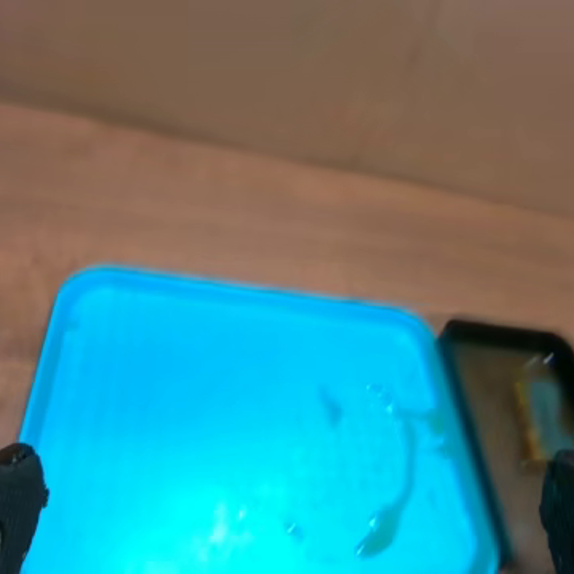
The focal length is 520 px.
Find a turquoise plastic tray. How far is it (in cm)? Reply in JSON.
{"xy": [243, 428], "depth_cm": 47.3}
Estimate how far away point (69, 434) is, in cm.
42.2
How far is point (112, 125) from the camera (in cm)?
68.1
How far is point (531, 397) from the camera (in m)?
0.582
